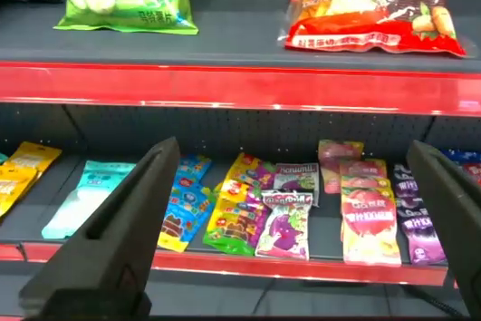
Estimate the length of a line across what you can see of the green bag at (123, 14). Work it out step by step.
True span ≈ 14.9 cm
Edges: (65, 14), (191, 14)
Apparent span = 191 − 65 = 126 px
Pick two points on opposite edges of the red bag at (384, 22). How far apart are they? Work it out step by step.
True span ≈ 16.1 cm
Edges: (288, 18), (453, 25)
Apparent span = √((453 − 288)² + (25 − 18)²) = 165 px
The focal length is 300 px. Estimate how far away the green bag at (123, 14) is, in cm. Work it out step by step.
Depth = focal length × true span / apparent span = 300 × 14.9 / 126 = 35.5 cm
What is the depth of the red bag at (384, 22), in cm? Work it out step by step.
Depth = focal length × true span / apparent span = 300 × 16.1 / 165 = 29.3 cm
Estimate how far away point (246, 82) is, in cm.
28.9
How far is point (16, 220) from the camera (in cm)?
64.7
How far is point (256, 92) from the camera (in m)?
0.292
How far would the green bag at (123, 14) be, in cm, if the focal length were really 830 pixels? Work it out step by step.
Depth = focal length × true span / apparent span = 830 × 14.9 / 126 = 98.2 cm
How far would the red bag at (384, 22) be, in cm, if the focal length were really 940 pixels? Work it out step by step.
Depth = focal length × true span / apparent span = 940 × 16.1 / 165 = 91.7 cm
